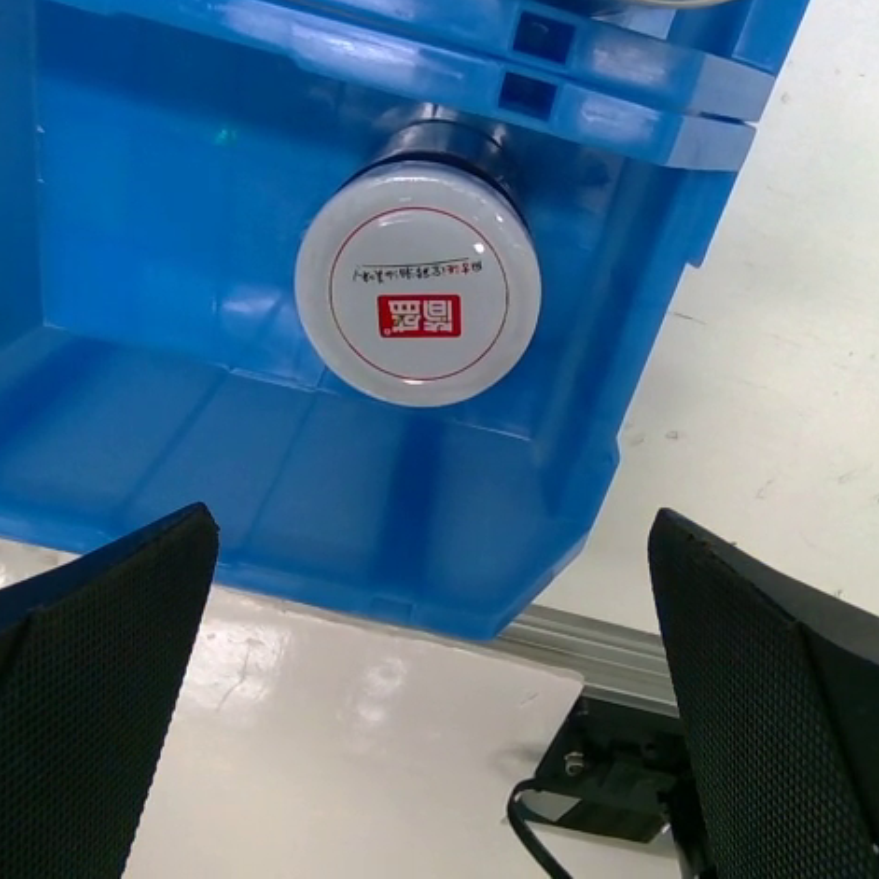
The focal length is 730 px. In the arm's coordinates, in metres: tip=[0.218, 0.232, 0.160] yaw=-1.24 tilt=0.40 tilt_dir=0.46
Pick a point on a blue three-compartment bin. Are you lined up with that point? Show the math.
Blue three-compartment bin: at (101, 161)
Where the gripper would land: (449, 412)
Error right in the image ≈ -0.132 m
Error up in the image ≈ 0.051 m
Image right, in the arm's axes = (cos(yaw), sin(yaw)) = (cos(-1.24), sin(-1.24)) = (0.325, -0.946)
Image up, in the arm's axes = (-sin(yaw), cos(yaw)) = (0.946, 0.325)
Move = error right × image right + error up × image up = -0.132 × (0.325, -0.946) + 0.051 × (0.946, 0.325) = (0.005, 0.141) m
Target = tip + move = (0.218, 0.232) + (0.005, 0.141) = (0.223, 0.373) m
Length of the move = √(0.005² + 0.141²) = 0.141 m
Lined up (within 0.02 m)? 0.141 ≥ 0.02, so no
